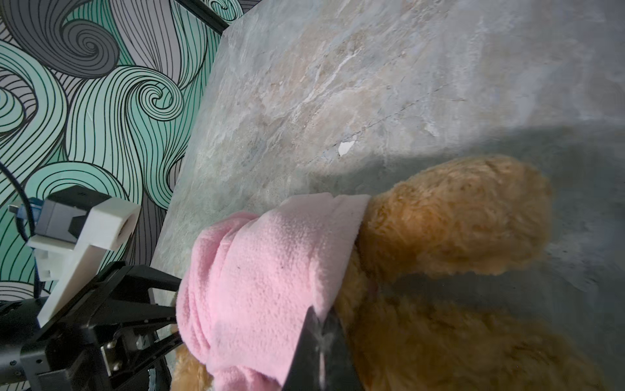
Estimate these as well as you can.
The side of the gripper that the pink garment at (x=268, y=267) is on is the left.
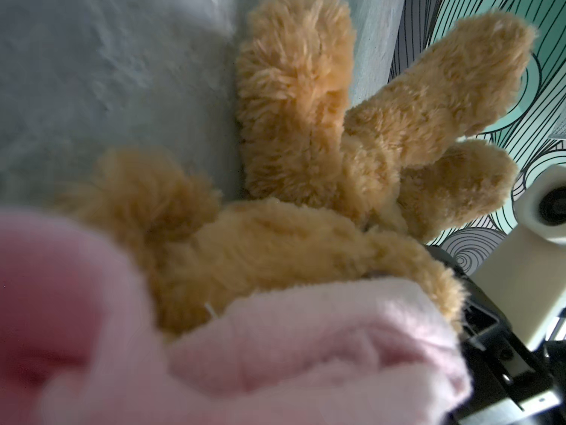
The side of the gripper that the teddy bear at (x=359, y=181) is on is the right.
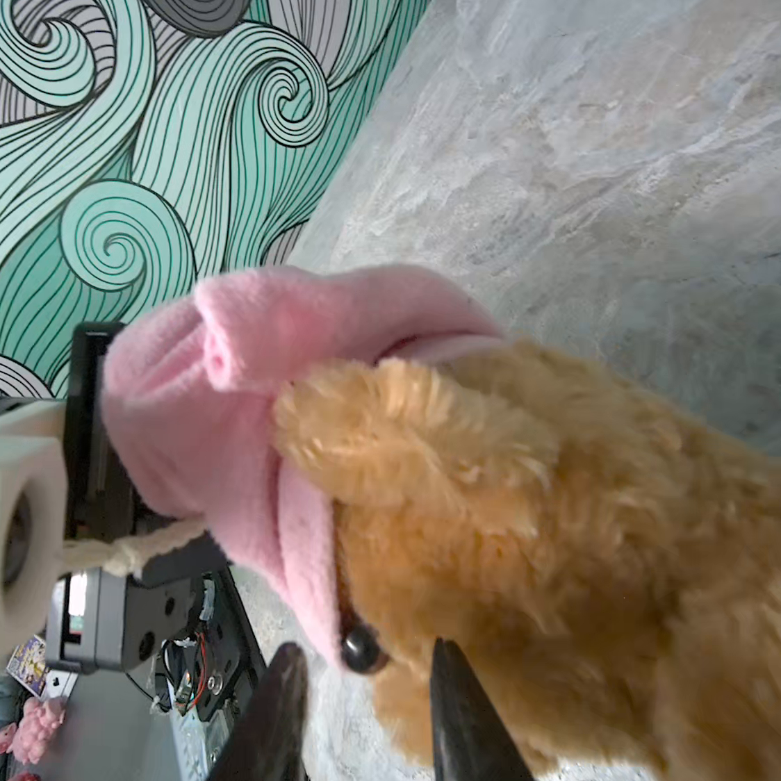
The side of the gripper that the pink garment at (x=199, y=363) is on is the left.
